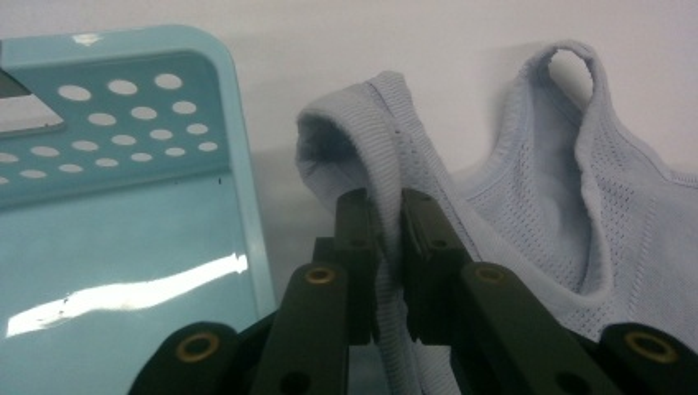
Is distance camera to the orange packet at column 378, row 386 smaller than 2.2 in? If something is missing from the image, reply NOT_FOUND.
NOT_FOUND
